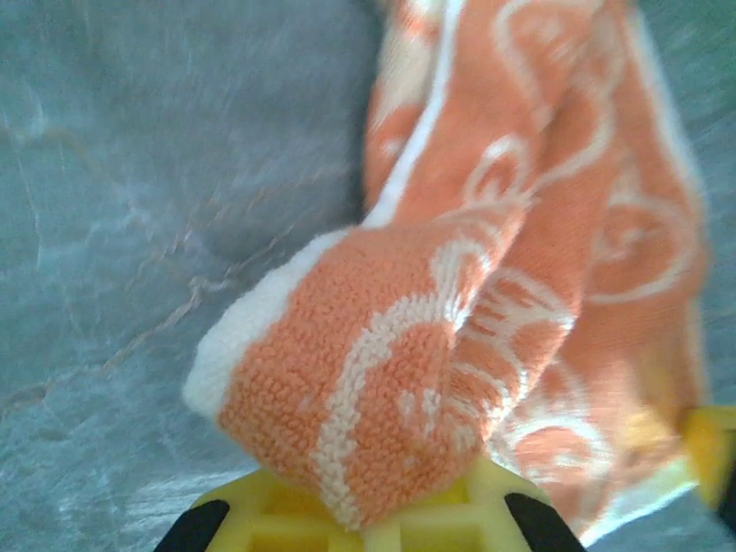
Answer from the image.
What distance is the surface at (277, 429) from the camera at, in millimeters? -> ~63 mm
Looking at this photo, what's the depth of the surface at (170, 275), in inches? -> ~6 in
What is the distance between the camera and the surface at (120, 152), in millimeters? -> ~140 mm
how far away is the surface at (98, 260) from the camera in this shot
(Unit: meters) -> ~0.14 m
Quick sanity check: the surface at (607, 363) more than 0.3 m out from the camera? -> No
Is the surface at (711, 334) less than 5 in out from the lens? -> No
